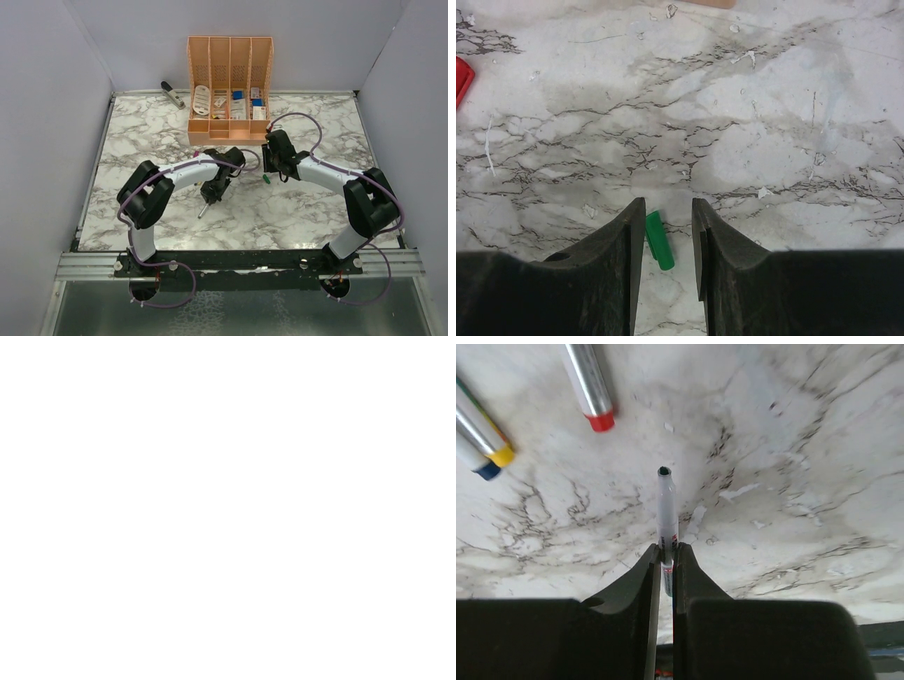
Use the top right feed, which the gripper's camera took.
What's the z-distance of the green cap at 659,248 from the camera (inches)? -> I'd say 7.4 in.
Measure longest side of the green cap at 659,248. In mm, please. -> Approximately 42 mm.
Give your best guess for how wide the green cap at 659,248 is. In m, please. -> 0.013 m
